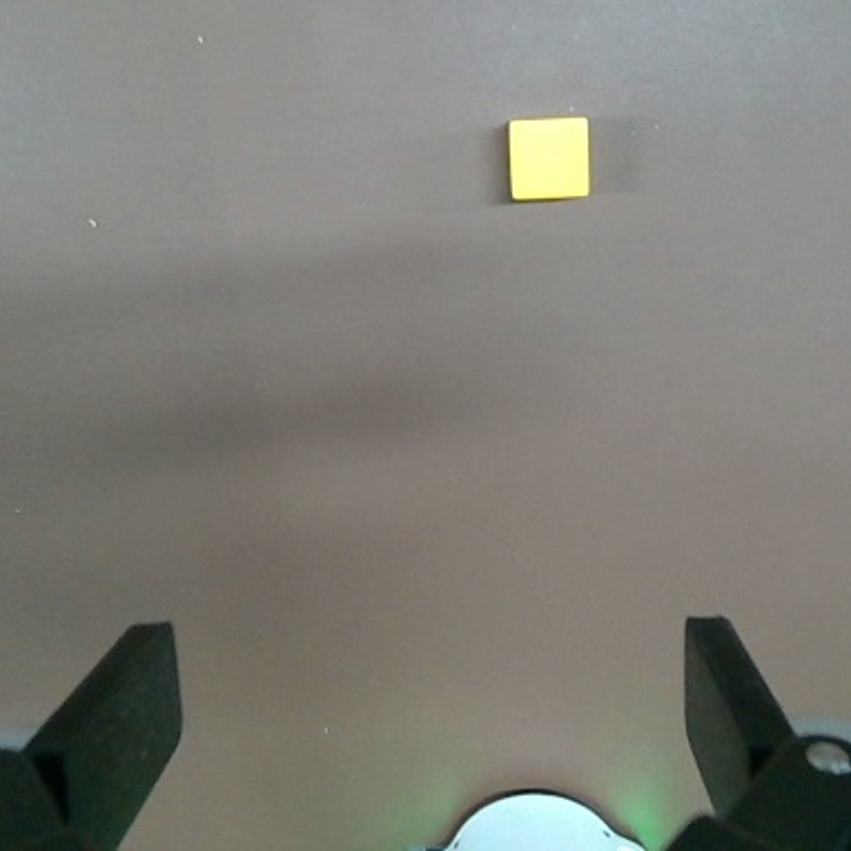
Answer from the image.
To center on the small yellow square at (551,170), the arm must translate right.
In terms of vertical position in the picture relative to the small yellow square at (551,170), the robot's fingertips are further down.
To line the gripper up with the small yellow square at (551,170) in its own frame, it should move 5.6 cm right and 11.1 cm up.
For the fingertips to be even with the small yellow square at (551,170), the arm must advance 42.8 cm.
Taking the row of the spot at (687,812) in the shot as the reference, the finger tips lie above it.
